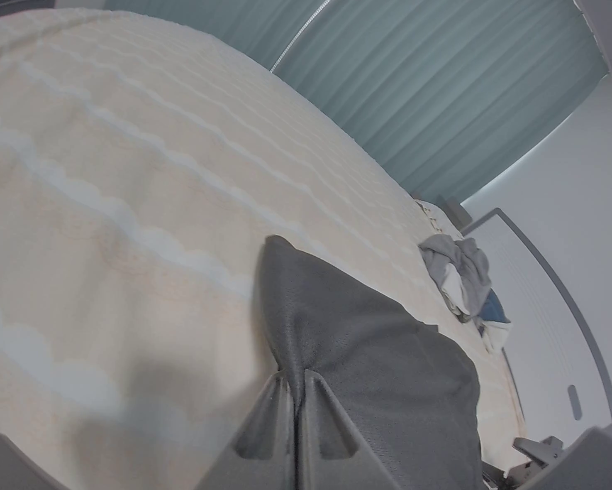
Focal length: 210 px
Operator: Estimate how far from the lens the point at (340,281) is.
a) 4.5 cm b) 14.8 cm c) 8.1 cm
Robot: b
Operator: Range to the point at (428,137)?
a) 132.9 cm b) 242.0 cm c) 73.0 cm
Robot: a
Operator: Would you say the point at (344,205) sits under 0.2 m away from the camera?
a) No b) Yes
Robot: a
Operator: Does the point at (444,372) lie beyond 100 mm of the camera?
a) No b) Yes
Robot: b
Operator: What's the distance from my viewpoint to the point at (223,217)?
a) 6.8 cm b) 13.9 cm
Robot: b
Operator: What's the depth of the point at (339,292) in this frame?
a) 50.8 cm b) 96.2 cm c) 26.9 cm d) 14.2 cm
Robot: d
